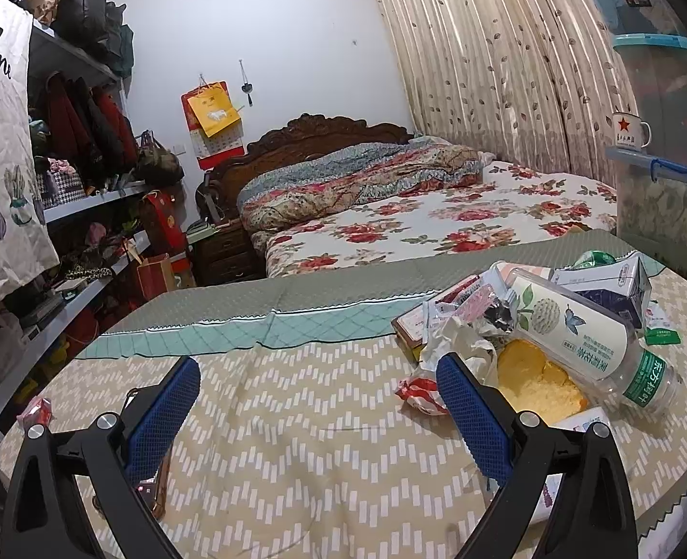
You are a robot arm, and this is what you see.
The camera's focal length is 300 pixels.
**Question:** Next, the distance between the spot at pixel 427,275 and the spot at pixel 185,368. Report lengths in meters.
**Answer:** 0.42

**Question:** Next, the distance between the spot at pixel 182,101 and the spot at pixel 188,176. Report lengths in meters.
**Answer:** 0.64

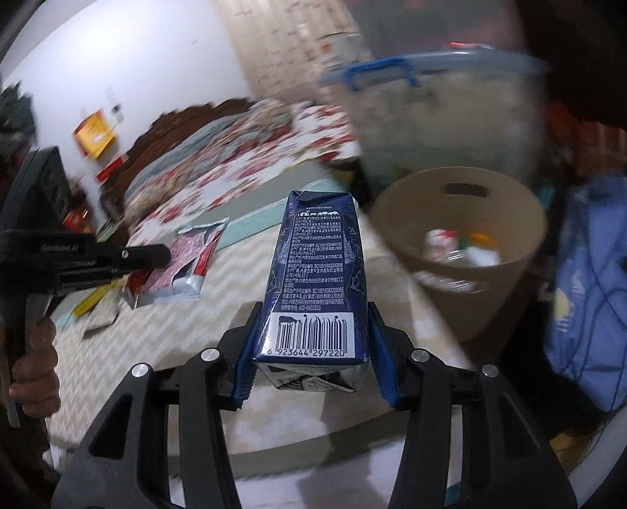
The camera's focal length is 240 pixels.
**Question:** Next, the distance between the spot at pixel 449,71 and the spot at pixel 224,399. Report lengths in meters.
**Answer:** 0.41

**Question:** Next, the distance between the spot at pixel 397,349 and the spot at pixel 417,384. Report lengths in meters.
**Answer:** 0.02

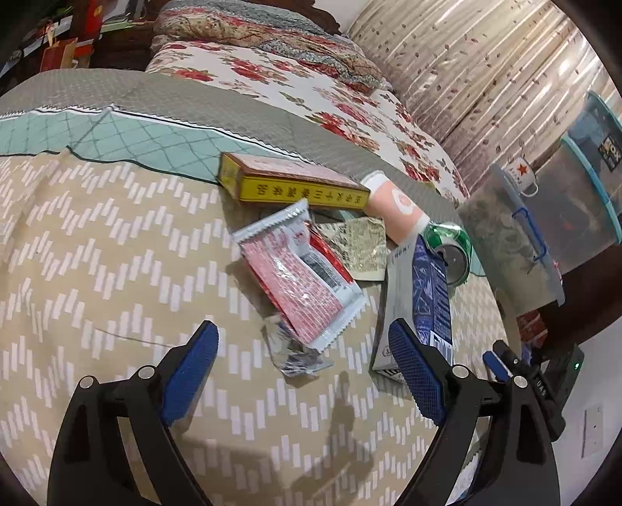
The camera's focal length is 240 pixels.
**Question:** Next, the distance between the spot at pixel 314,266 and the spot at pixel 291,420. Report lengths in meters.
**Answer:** 0.10

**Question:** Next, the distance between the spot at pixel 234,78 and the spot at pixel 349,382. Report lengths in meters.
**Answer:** 0.72

